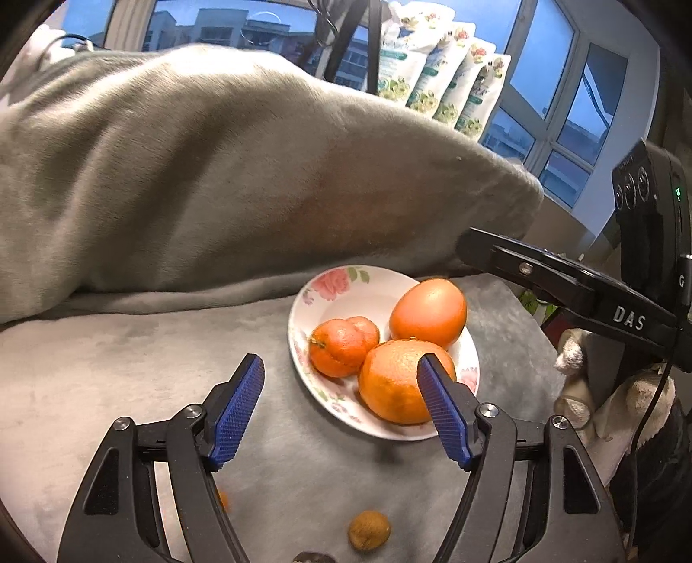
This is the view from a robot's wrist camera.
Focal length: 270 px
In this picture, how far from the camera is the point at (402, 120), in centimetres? Around 18.4 centimetres
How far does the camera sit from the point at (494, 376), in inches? Around 10.0 inches
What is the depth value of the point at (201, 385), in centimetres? Around 16.7 centimetres
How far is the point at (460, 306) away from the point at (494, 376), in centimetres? Around 11.7 centimetres
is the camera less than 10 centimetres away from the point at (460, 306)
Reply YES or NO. NO
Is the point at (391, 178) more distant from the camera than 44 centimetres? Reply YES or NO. NO
